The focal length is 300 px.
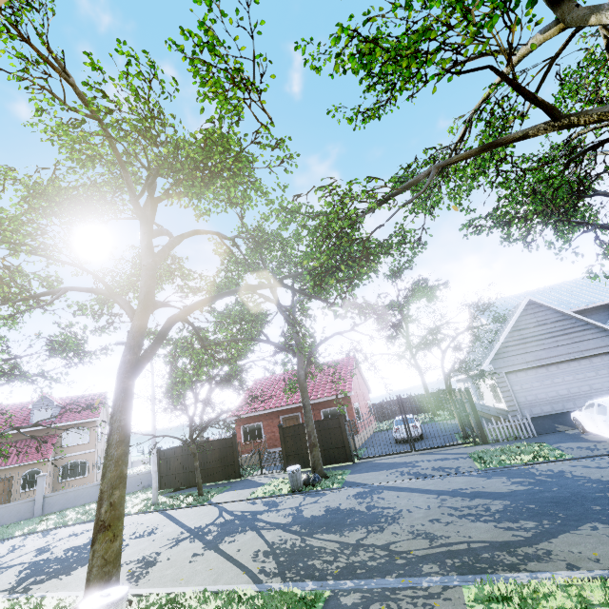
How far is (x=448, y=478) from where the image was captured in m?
11.1

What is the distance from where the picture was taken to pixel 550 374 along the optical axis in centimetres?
1616

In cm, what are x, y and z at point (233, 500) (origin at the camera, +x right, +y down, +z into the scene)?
(-330, 910, 1417)

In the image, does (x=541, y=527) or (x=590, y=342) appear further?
(x=590, y=342)

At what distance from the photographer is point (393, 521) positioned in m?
8.15

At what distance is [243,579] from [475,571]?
480 centimetres

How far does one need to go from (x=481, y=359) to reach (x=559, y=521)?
13.9 metres

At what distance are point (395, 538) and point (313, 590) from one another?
7.98 ft

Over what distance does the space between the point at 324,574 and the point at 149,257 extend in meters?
9.07

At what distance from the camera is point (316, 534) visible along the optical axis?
8.35 meters

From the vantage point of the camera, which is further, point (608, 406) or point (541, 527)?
point (608, 406)

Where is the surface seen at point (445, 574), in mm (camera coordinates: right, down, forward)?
(2556, 4880, 5508)

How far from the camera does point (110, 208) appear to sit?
39.2ft

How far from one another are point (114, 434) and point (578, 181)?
20.2 meters

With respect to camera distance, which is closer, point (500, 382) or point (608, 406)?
point (608, 406)

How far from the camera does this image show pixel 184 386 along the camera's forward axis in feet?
36.3

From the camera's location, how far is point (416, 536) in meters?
7.11

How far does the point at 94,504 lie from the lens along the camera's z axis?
783 inches

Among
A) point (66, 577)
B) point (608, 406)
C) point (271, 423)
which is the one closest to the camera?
point (66, 577)

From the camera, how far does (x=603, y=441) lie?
11.5 m

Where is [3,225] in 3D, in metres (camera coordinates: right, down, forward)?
(-6.60, -1.72, 6.68)

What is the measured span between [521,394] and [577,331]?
14.4 ft

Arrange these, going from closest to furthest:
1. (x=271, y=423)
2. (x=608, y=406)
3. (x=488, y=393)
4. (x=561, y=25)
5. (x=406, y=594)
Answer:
(x=406, y=594)
(x=561, y=25)
(x=608, y=406)
(x=488, y=393)
(x=271, y=423)
